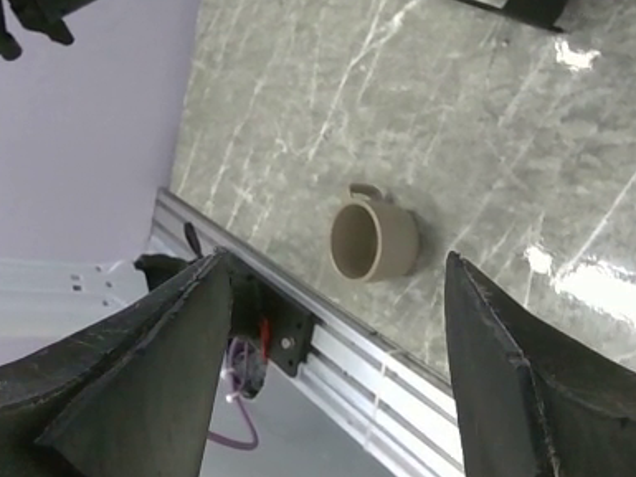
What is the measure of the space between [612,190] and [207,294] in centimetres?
33.5

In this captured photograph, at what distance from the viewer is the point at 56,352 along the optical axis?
94 millimetres

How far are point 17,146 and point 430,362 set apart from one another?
57.5 cm

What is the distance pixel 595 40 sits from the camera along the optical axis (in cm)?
39.7

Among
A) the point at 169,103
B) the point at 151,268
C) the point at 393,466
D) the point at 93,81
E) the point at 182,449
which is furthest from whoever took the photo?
the point at 169,103

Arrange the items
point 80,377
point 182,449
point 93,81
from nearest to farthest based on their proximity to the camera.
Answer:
point 80,377 < point 182,449 < point 93,81

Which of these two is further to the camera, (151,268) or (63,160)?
(63,160)

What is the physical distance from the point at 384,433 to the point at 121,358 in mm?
497

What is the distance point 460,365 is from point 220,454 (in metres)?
0.711

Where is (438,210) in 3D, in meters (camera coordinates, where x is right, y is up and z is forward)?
(0.095, 0.022, 0.508)

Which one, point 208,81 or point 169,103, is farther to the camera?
point 169,103

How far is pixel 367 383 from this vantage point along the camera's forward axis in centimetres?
57.3

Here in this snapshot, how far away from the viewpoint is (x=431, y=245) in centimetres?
51.3

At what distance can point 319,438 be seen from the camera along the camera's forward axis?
62.8cm

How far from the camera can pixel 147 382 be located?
9.6 centimetres

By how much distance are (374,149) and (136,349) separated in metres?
0.491

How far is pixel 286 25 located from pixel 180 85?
0.824ft

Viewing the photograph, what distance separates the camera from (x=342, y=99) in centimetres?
60.4

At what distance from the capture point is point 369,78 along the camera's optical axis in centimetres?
57.5

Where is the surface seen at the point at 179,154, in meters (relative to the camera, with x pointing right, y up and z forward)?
(-0.187, 0.115, 0.885)

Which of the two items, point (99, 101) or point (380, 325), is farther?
point (99, 101)

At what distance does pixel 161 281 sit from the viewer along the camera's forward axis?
61.9 centimetres

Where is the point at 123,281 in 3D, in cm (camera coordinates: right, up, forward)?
(-17.3, -3.7, 59.2)
